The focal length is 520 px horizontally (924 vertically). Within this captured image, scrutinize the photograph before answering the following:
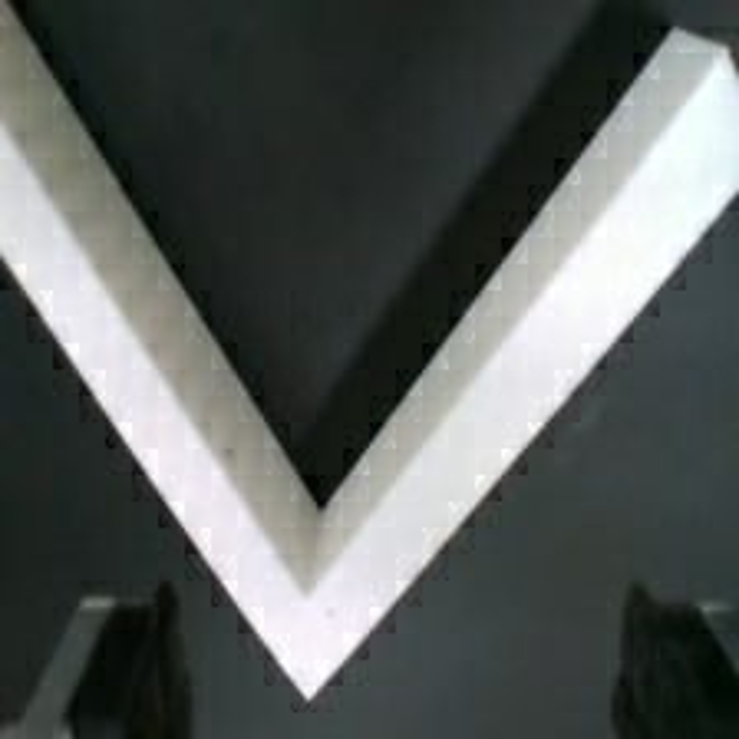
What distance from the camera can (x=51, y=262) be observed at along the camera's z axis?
156mm

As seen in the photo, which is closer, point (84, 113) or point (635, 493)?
point (84, 113)

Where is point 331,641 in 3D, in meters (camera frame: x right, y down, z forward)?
(-0.015, 0.054, 0.181)

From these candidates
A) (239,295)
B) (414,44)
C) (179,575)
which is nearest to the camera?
(414,44)

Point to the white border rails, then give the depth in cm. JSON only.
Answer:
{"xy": [315, 595], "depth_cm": 17.7}

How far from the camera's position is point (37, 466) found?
21.0 centimetres

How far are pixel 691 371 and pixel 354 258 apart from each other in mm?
118

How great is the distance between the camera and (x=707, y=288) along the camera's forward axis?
17.4 centimetres

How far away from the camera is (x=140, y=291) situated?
0.168m

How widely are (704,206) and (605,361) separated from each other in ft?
0.161

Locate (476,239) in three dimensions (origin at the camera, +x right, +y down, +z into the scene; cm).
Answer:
(3.4, -2.3, 17.3)

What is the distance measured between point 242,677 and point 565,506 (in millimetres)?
142

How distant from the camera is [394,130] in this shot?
0.545 feet

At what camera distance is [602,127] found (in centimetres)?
16.1

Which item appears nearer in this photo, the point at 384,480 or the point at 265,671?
the point at 384,480

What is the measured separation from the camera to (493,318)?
0.538 feet

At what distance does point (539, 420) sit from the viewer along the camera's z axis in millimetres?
157

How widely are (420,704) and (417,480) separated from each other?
87 millimetres
